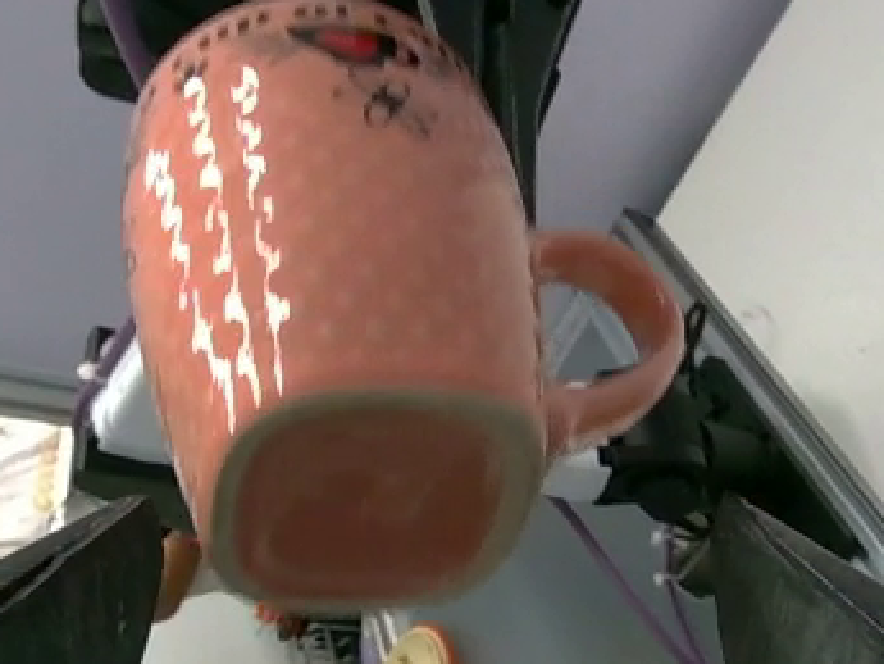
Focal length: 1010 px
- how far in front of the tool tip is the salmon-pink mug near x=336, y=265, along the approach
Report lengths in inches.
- Roughly 0.4 inches
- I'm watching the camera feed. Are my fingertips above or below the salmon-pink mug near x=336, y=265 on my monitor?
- Below
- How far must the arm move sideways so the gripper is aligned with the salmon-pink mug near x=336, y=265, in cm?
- Left by 1.1 centimeters
